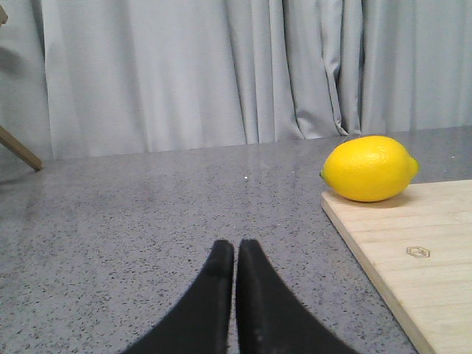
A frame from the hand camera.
<question>Figure out whether the lemon lies left or right of the hand. Tell me briefly.</question>
<answer>Going by the photo, right.</answer>
<question>how much further forward from fingertips to the lemon
Tell me briefly.</question>
<answer>Looks like 22.2 cm.</answer>
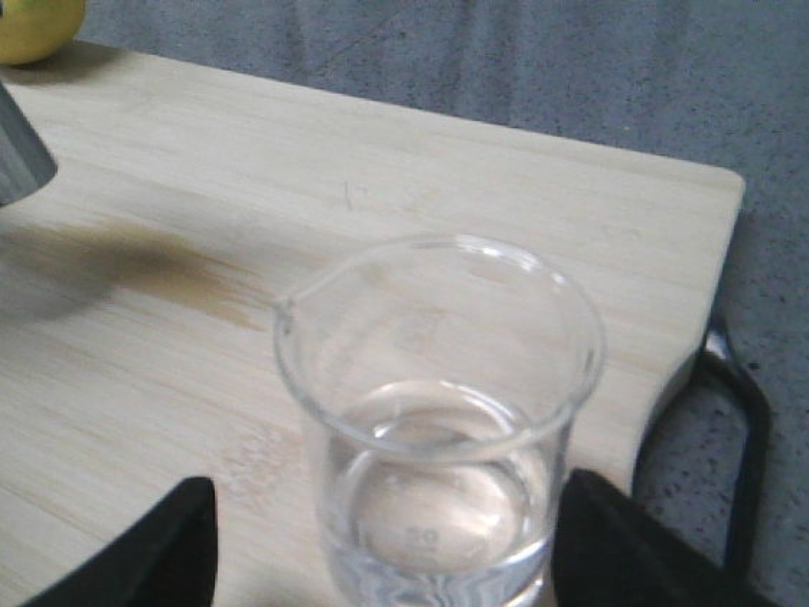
<question>Figure out whether the lemon lies left or right of the hand. Tell me briefly.</question>
<answer>Going by the photo, left.</answer>
<question>how much further forward from fingertips to the lemon
Tell me briefly.</question>
<answer>Looks like 24.4 cm.</answer>
